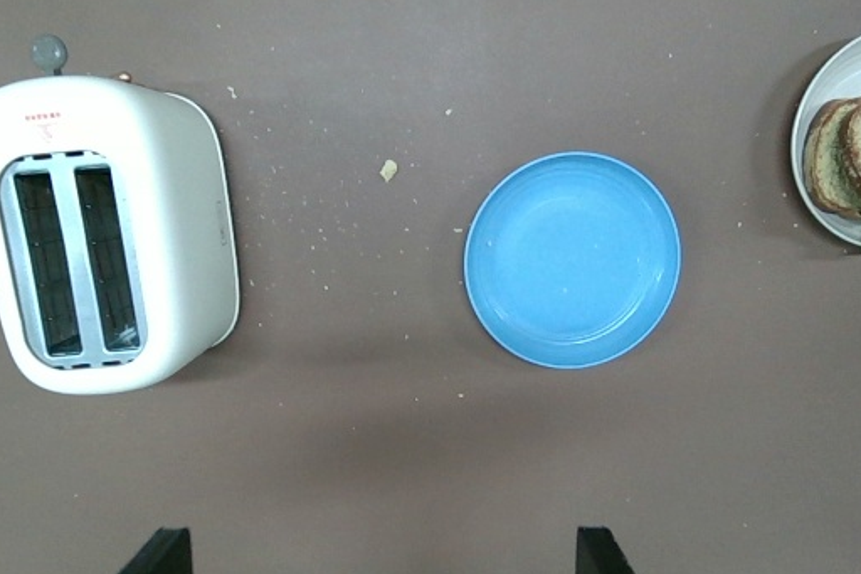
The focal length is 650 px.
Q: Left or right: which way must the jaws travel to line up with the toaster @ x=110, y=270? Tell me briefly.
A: Confirmed: left.
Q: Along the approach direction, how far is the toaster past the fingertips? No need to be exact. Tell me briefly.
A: Looks like 32 cm.
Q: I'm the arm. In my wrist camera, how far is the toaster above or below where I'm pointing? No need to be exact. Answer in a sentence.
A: Offset is 5 cm up.
